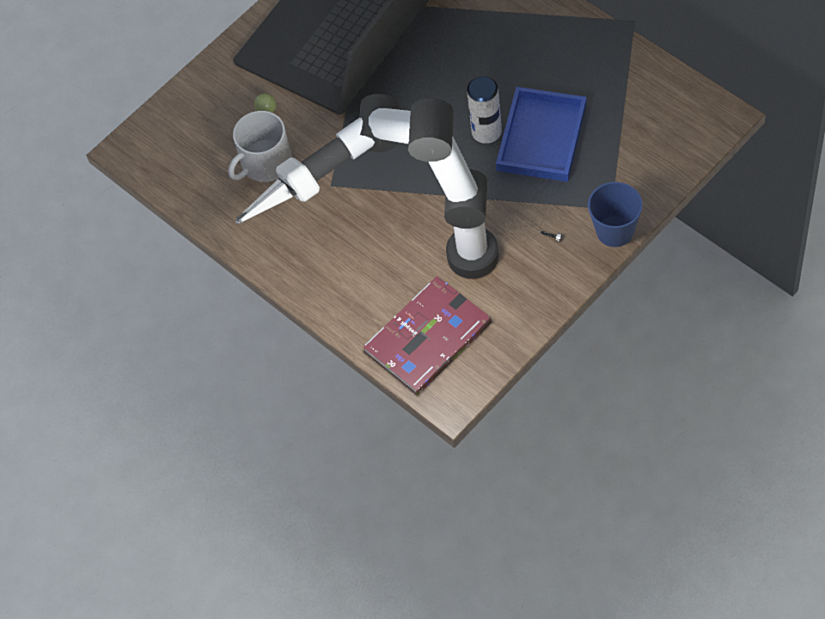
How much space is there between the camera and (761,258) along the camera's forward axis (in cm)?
415.6

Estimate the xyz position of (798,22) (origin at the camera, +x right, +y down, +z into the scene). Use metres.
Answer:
(0.686, -0.509, 3.430)

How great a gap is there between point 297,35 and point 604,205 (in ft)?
2.226

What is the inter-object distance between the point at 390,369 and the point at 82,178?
62.12 inches

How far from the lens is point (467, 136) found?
3398 millimetres

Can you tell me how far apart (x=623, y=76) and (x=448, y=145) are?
0.625 meters

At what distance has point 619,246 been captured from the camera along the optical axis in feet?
10.693

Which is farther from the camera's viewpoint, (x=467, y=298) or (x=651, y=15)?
(x=651, y=15)

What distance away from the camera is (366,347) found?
125.55 inches

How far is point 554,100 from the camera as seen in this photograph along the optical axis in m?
3.408

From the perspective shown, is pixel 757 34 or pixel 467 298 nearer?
pixel 467 298

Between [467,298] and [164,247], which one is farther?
[164,247]

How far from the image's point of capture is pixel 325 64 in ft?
11.445

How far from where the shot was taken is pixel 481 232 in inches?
125.11

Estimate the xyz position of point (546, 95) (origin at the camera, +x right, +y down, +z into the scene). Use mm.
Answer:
(235, -376, 3403)

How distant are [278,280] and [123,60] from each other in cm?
155.1

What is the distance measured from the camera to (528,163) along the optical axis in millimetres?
3355

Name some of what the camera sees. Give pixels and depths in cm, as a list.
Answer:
- ball (265, 103): 342.8 cm
- mug (259, 146): 342.4 cm
